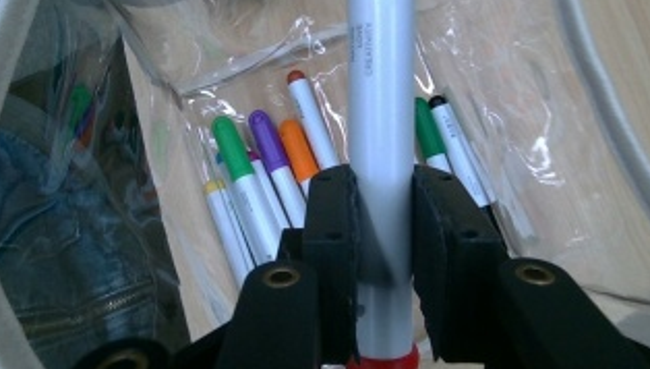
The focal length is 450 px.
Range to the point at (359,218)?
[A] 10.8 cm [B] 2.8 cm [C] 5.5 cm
[A]
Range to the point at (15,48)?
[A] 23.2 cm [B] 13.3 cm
[B]
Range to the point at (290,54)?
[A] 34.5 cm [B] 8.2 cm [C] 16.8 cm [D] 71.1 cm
[A]
